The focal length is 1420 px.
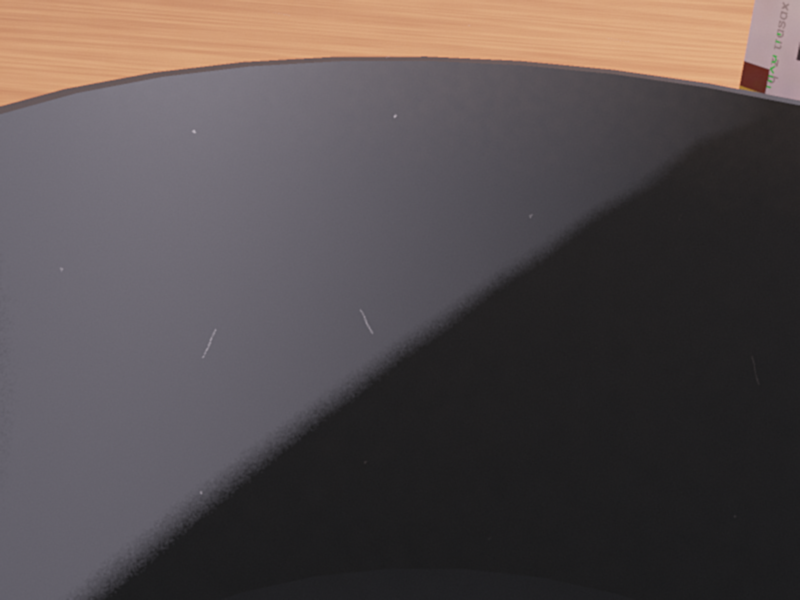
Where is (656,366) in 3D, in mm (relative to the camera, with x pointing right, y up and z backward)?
(51, -13, -280)

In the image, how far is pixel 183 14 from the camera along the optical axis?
0.719 meters

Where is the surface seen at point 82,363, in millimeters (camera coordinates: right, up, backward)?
(-55, -11, -246)

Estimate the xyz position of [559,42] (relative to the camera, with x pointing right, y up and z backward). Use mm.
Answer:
(81, 131, -724)

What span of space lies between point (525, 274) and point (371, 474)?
0.175 ft

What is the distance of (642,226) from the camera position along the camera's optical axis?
27.0 cm

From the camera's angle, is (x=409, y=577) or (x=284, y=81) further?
(x=409, y=577)

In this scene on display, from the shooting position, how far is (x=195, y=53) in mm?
658

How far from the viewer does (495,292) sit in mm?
279

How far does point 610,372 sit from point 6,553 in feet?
0.394

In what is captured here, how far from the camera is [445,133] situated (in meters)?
0.265

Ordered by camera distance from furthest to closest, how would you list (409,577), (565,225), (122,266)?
(409,577), (565,225), (122,266)

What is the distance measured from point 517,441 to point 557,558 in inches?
1.15

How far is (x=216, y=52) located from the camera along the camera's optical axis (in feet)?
2.172

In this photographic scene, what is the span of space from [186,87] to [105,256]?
0.105 ft

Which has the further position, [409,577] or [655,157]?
[409,577]

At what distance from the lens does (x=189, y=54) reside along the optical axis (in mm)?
656

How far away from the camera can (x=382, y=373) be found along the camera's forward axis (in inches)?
11.16

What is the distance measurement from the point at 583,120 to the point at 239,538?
108 mm

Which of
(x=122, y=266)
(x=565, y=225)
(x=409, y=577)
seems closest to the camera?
(x=122, y=266)

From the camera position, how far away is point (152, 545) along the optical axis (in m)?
0.274

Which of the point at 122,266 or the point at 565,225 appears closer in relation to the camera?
the point at 122,266

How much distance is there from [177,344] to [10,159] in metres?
0.054
